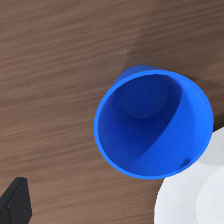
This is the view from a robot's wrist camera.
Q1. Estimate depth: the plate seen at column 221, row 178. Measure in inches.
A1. 12.0 in.

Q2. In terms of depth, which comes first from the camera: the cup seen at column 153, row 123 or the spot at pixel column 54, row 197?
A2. The cup seen at column 153, row 123.

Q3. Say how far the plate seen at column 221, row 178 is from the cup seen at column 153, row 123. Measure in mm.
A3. 123 mm.

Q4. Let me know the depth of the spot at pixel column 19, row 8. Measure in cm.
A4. 24.6 cm.

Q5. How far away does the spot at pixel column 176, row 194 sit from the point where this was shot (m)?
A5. 0.305 m.

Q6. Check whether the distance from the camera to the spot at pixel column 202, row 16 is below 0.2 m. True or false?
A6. False.

